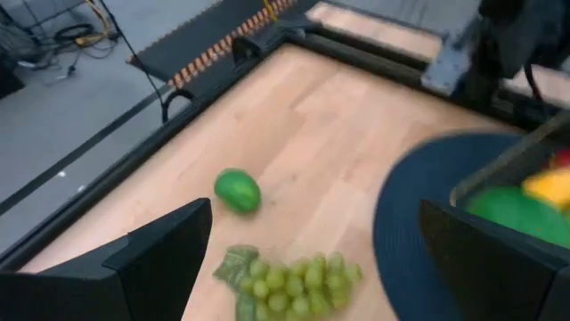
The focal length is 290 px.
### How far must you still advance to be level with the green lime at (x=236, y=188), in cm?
About 22.2 cm.

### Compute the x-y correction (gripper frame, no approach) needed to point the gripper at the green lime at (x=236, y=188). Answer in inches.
Left: 2.9 in / down: 3.7 in.

